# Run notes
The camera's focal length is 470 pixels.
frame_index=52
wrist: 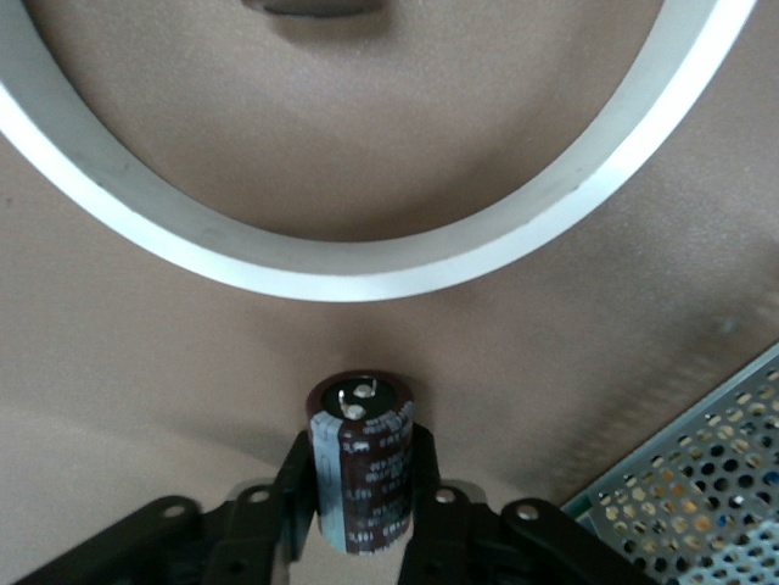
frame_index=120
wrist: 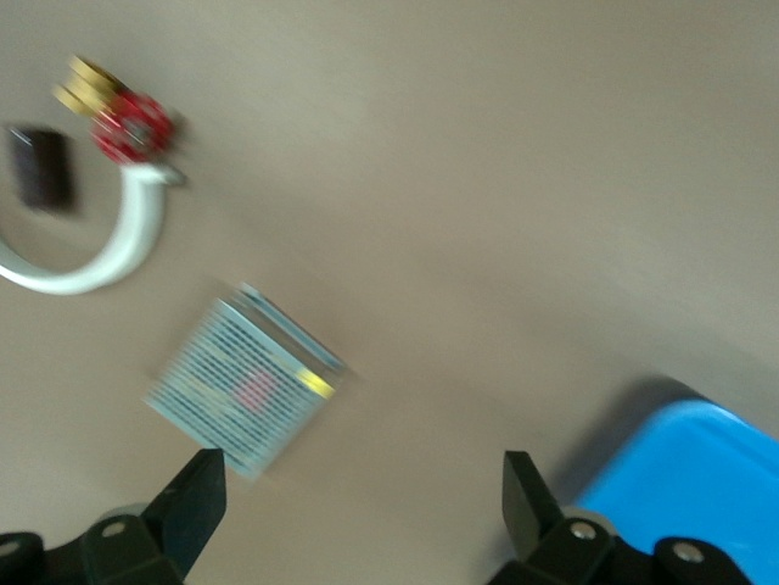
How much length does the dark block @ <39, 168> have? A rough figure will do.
62 millimetres
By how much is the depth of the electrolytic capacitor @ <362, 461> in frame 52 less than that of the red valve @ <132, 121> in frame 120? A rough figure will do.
189 millimetres
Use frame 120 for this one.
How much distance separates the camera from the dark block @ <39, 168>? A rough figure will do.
348 millimetres
